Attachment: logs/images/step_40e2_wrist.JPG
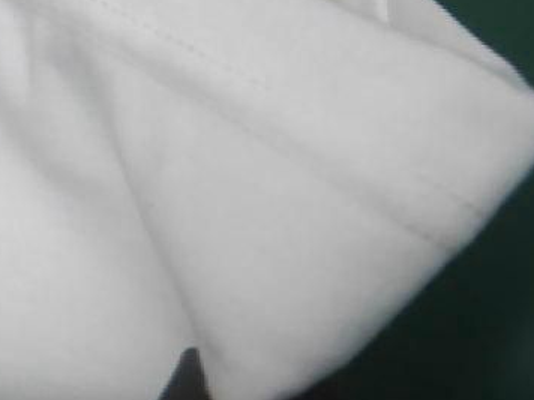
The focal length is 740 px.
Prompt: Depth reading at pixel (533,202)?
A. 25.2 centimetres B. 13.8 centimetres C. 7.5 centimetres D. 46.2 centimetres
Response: B

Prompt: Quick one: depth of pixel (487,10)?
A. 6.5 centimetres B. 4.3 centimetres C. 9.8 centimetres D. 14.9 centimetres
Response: D

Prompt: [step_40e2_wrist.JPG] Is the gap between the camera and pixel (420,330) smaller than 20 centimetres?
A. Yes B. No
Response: A

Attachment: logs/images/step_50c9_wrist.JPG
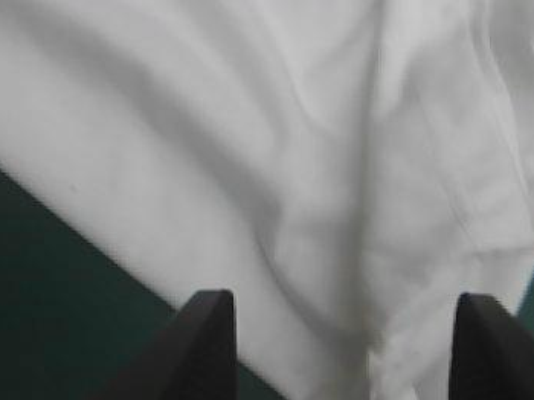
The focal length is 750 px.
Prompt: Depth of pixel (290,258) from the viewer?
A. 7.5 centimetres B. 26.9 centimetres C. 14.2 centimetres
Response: B

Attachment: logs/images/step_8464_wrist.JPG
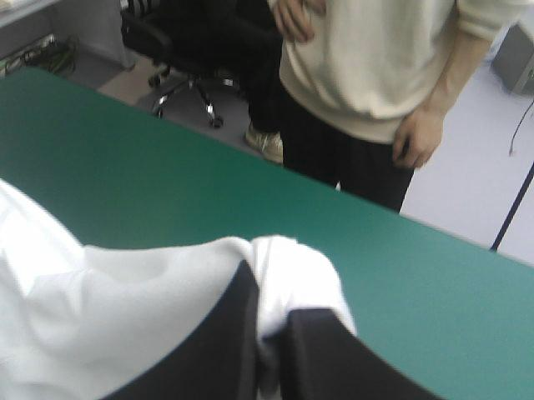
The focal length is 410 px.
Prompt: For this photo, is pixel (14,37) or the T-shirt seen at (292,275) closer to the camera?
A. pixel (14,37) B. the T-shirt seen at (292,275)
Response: B

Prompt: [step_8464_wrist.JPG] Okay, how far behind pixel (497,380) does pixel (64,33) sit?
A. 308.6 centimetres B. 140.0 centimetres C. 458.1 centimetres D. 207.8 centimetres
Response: D

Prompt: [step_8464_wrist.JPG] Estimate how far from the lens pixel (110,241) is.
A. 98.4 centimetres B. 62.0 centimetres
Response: B

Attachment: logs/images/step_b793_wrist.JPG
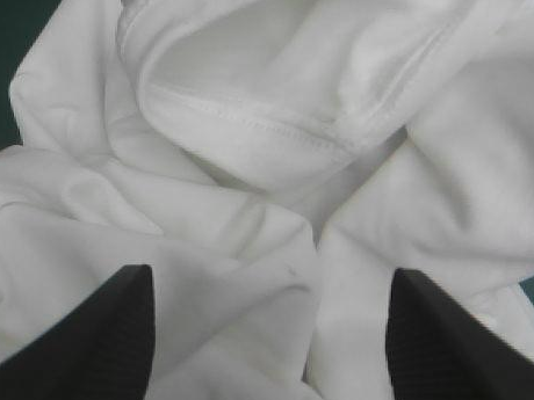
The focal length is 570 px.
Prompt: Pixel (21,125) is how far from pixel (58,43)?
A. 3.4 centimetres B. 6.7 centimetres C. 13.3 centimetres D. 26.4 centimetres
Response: A

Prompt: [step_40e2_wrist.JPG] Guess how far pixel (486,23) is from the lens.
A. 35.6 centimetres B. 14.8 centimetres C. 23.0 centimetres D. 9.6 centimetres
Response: B

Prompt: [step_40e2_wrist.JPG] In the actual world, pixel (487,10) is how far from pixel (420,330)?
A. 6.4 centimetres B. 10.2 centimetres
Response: A

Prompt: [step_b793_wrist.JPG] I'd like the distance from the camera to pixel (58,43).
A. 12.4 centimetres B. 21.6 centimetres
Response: B

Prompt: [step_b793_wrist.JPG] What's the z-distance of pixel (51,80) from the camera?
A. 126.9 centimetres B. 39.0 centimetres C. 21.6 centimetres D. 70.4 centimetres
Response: C

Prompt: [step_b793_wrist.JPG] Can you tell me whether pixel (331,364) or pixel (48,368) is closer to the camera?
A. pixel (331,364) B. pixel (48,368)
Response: B

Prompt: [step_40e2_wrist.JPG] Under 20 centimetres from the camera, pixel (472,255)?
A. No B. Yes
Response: B

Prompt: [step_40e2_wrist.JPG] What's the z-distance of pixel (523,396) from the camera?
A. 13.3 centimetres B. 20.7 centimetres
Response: A

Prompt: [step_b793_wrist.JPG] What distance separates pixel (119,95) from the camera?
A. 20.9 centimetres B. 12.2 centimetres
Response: A

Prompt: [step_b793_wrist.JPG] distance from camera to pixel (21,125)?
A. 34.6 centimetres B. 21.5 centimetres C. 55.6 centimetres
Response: B

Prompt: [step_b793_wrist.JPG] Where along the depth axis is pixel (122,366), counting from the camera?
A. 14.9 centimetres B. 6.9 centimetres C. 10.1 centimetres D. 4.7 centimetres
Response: C

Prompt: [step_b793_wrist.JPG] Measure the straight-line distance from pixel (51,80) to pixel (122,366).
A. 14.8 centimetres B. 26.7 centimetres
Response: A

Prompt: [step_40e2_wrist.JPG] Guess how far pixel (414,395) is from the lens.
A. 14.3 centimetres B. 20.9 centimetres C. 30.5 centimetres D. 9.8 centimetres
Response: A

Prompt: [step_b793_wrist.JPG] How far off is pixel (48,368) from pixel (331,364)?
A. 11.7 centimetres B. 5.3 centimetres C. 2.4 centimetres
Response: A

